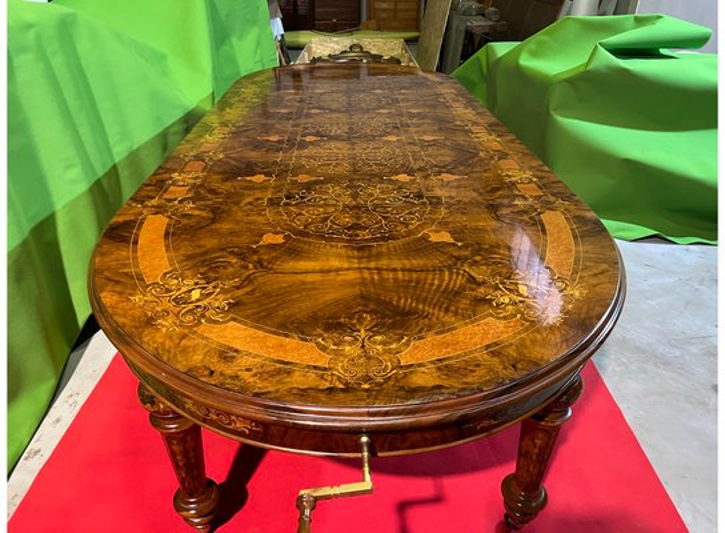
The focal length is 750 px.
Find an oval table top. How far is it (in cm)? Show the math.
Position in the image: (353, 265)
Opposite edges: (93, 257), (621, 269)
Size in pixels = √((621 − 93)² + (269 − 257)²) = 528 px
Actual size ≈ 118.6 cm
Depth = focal length × actual size / size in pixels = 750 × 118.6 / 528 = 168.5 cm
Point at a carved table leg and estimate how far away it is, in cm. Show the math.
Position in the image: (536, 457)
Opposite edges: (509, 527), (577, 375)
Size in pixels = √((577 − 509)² + (527 − 375)²) = 167 px
Actual size ≈ 39.8 cm
Depth = focal length × actual size / size in pixels = 750 × 39.8 / 167 = 178.7 cm
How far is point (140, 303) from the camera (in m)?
1.566
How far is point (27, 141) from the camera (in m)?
2.286
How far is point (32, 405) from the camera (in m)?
2.290
